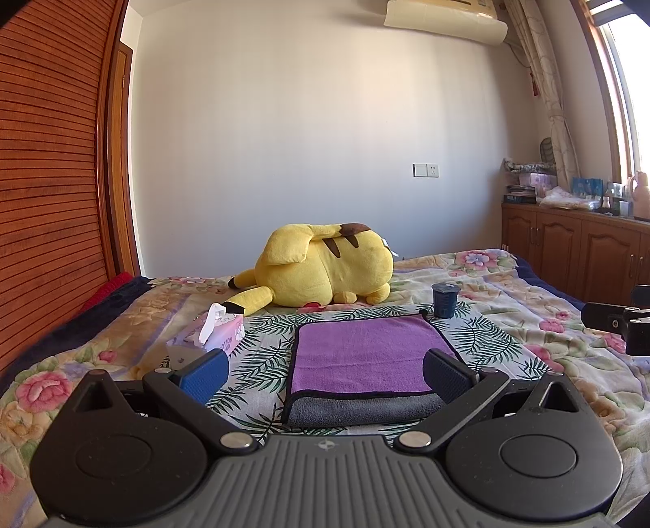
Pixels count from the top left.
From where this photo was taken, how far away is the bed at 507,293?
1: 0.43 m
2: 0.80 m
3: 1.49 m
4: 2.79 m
2
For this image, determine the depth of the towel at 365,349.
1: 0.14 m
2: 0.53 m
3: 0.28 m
2
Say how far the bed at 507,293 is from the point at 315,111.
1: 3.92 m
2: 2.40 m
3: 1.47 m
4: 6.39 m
3
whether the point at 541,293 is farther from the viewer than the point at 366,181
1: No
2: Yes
1
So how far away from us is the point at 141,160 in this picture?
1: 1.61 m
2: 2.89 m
1
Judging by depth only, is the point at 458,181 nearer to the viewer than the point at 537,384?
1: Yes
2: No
2
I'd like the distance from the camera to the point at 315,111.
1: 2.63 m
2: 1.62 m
2
